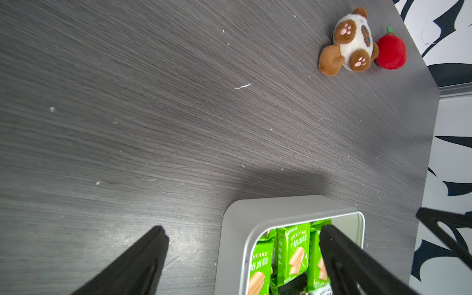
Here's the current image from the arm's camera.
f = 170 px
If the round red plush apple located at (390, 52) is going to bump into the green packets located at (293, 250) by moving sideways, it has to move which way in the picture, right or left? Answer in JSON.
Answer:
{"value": "left"}
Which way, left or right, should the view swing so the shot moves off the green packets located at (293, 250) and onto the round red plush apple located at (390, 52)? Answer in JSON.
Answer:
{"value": "right"}
